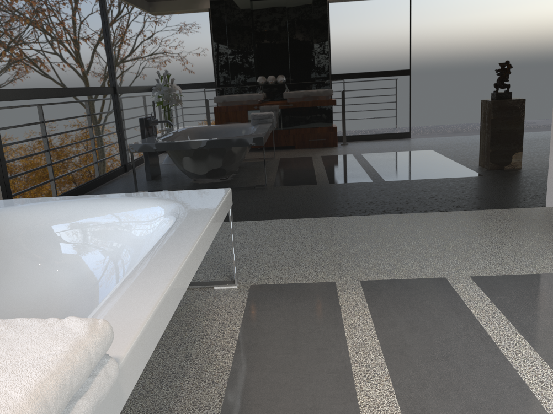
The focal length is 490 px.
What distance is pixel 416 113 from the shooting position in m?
3.44

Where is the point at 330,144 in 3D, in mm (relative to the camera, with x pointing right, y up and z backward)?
(387, 449, -3518)

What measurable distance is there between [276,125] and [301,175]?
0.40m

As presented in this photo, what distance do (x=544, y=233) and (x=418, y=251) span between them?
2.75ft

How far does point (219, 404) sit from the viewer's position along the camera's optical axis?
1.58 m

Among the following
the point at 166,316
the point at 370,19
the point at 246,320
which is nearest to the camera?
the point at 166,316

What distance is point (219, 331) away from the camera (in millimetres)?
2046

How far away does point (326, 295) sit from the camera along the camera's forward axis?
7.64ft

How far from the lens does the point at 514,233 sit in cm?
304

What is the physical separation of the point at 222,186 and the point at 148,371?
1987mm

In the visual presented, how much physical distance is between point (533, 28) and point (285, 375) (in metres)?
2.90

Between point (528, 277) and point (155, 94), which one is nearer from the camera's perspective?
point (528, 277)

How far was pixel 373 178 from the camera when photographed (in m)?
3.57

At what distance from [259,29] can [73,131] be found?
1536 mm

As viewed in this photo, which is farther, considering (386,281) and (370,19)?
(370,19)

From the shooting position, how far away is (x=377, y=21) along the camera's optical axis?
330 centimetres

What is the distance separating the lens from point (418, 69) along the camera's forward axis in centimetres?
337

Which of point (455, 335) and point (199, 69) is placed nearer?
point (455, 335)

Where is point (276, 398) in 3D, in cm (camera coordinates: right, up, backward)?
(0, -62, -159)

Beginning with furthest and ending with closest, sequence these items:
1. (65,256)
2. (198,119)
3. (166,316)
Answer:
(198,119), (65,256), (166,316)

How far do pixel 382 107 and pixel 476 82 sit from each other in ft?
2.15

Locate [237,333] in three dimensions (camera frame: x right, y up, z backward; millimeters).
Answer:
(-163, -522, -2025)

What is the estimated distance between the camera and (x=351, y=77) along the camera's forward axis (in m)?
3.40
